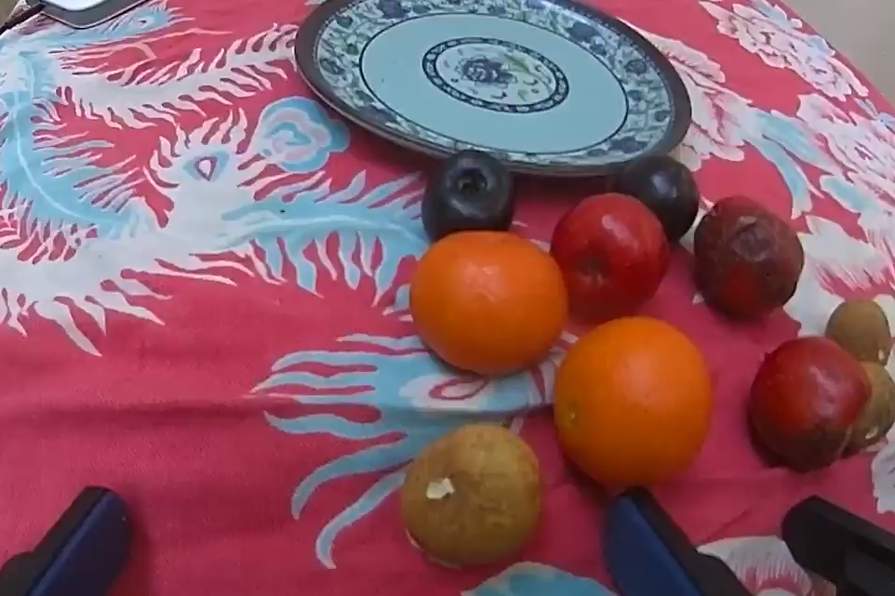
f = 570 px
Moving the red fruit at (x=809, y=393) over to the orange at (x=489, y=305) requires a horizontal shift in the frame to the left.
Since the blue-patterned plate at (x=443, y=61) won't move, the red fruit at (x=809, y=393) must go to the left in the image to meet it.
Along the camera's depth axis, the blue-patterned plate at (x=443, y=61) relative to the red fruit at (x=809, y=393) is farther.
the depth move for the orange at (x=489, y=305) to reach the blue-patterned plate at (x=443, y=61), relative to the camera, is farther
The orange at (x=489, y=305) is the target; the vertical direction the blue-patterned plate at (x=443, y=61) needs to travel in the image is down.
